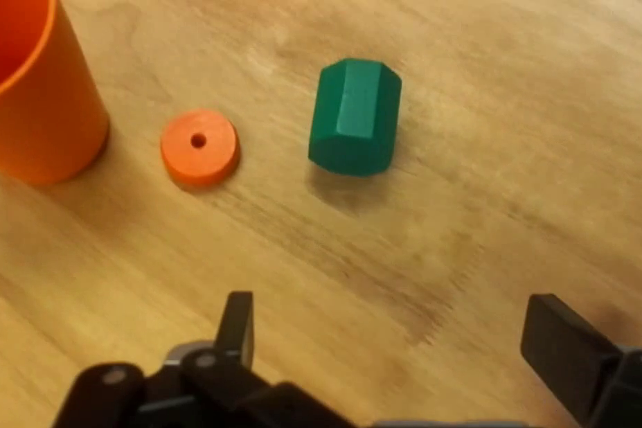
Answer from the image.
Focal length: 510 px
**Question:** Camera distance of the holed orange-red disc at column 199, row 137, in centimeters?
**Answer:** 24.2 cm

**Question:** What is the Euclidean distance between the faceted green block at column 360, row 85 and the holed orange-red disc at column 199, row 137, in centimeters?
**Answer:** 7.9 cm

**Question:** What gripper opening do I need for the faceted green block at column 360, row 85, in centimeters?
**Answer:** 3.6 cm

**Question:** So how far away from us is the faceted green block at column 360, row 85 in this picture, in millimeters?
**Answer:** 216 mm

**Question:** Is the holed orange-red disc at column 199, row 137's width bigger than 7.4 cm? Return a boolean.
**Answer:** false

